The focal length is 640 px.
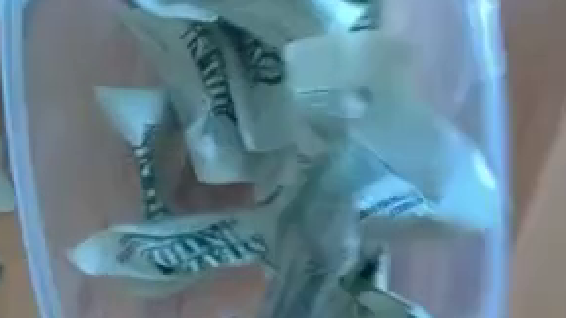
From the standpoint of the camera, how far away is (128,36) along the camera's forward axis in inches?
7.26

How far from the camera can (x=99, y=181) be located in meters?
0.181

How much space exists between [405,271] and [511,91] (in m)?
0.053

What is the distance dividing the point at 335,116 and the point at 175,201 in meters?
0.049

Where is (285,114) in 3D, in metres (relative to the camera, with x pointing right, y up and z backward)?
(0.000, 0.010, -0.159)

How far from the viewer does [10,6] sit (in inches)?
7.25

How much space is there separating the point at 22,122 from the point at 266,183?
7.8 centimetres

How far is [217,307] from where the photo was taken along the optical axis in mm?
172

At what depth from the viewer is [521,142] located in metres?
0.168

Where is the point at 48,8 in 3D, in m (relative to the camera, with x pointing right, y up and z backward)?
(-0.070, 0.044, -0.188)

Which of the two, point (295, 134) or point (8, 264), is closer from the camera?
point (295, 134)

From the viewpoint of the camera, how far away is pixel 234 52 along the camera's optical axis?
0.536ft

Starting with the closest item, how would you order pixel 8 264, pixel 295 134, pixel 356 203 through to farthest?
pixel 356 203 < pixel 295 134 < pixel 8 264

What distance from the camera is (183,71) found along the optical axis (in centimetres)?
16.5

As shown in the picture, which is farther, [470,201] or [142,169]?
[142,169]

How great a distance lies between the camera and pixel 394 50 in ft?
0.476

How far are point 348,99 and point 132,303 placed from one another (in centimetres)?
8.5

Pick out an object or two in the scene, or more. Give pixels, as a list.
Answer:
- sachet (299,275)
- clear tub (482,79)
